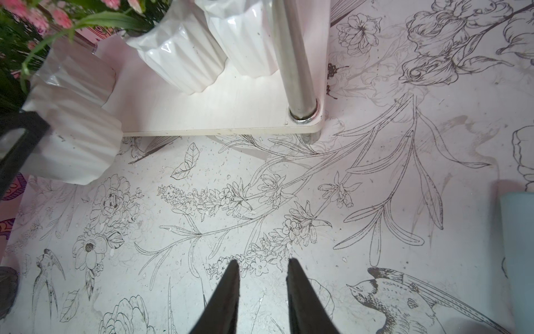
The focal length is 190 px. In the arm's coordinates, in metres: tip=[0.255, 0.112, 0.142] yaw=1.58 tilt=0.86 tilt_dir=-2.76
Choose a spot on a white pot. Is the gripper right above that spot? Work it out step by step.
White pot: at (178, 49)
Where the gripper would land: (307, 249)
Offset right in the picture ≈ -0.097 m
Offset up in the picture ≈ 0.183 m
Picture right, in the arm's axes = (cos(yaw), sin(yaw)) = (cos(1.58), sin(1.58)) = (-0.009, 1.000)
Picture up, in the arm's axes = (-sin(yaw), cos(yaw)) = (-1.000, -0.009)
Move = offset right * picture right + offset up * picture up = -0.097 * (-0.009, 1.000) + 0.183 * (-1.000, -0.009) = (-0.182, -0.099) m
New position = tip + move = (0.255, 0.112) + (-0.182, -0.099) = (0.073, 0.013) m
Length of the move = sqrt((-0.182)^2 + (-0.099)^2) = 0.207 m
Lined up (within 0.02 m)? 0.207 >= 0.02, so no
